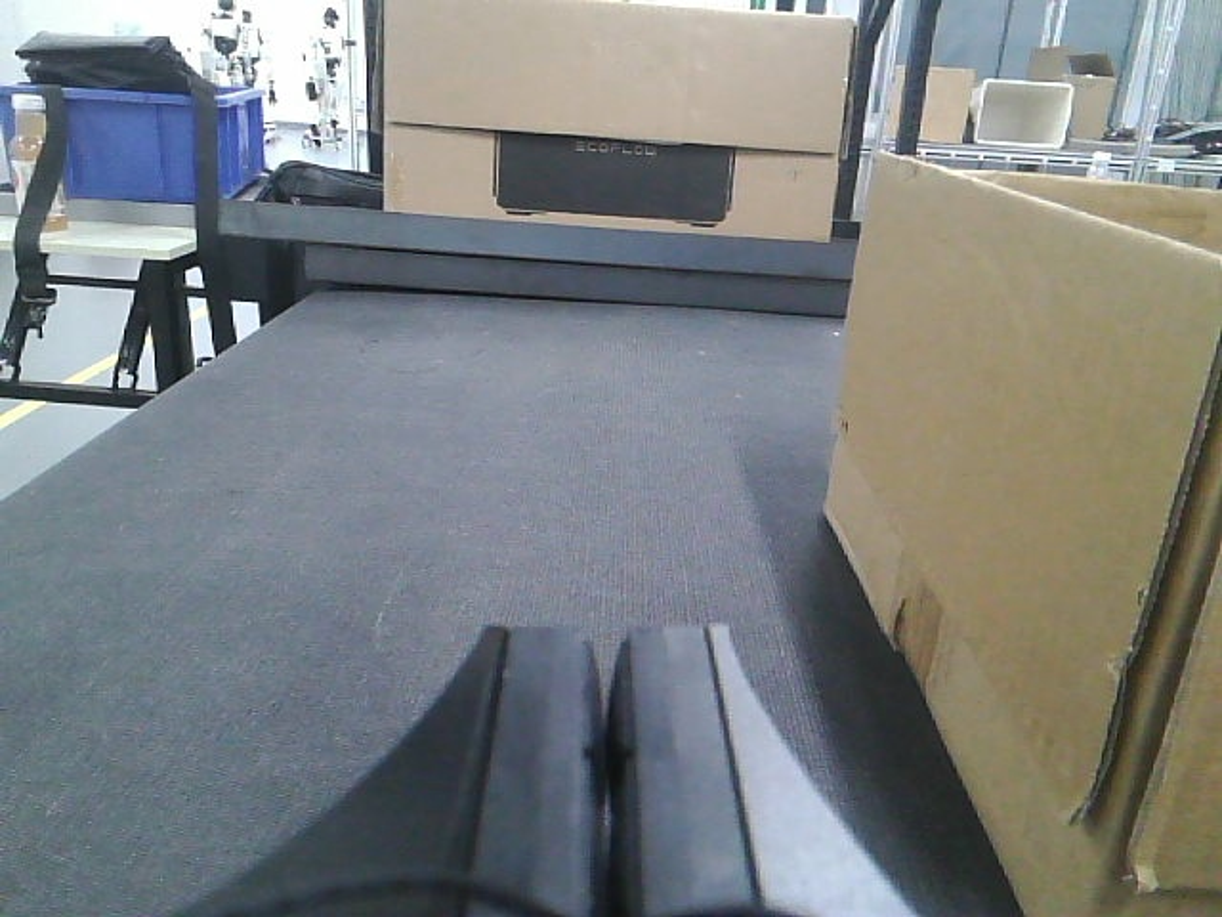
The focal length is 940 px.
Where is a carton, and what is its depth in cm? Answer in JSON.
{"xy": [1030, 478], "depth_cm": 28.3}
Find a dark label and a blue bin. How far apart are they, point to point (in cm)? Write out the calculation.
Dark label: at (615, 180), depth ≈ 111.6 cm
Blue bin: at (134, 140), depth ≈ 136.6 cm
Gap in the image plane ≈ 69.5 cm
Depth gap = 136.6 − 111.6 = 25.0 cm
Distance = √(gap in the image plane² + depth gap²) = √(69.5² + 25.0²) = 73.9 cm
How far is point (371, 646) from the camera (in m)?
0.402
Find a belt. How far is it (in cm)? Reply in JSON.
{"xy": [421, 478], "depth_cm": 57.6}
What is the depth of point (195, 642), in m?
0.398
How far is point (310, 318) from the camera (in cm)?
96.1
